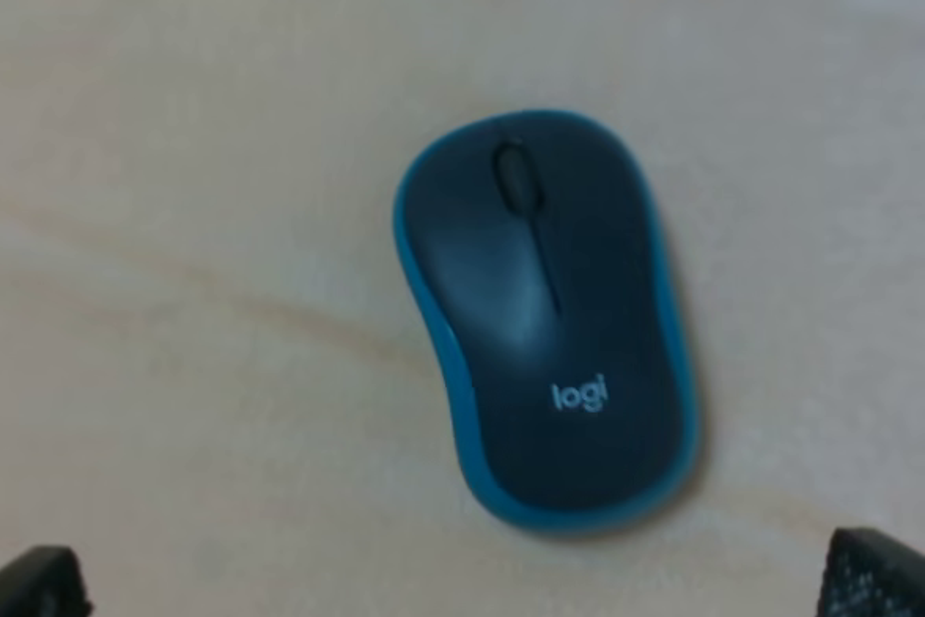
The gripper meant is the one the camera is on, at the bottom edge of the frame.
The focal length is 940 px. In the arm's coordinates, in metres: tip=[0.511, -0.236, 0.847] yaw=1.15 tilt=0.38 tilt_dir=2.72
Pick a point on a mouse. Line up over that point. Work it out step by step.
Mouse: pixel (532, 240)
Where the gripper would land: (437, 490)
Gap right in the picture ≈ 0.020 m
Gap up in the picture ≈ 0.056 m
Picture right, in the arm's axes = (cos(yaw), sin(yaw)) = (cos(1.15), sin(1.15)) = (0.408, 0.913)
Picture up, in the arm's axes = (-sin(yaw), cos(yaw)) = (-0.913, 0.408)
Move = gap right × picture right + gap up × picture up = 0.020 × (0.408, 0.913) + 0.056 × (-0.913, 0.408) = (-0.043, 0.041) m
Goal = tip + move = (0.511, -0.236) + (-0.043, 0.041) = (0.468, -0.195) m
Length of the move = √((-0.043)² + 0.041²) = 0.059 m
Lined up to begin with (within 0.02 m)? 0.059 ≥ 0.02, so no
